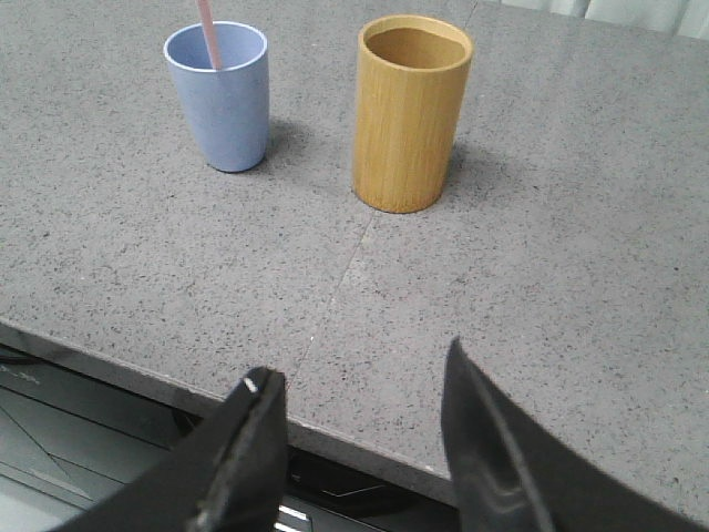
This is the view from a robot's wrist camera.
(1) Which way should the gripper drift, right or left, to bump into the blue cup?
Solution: left
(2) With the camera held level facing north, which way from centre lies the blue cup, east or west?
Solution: west
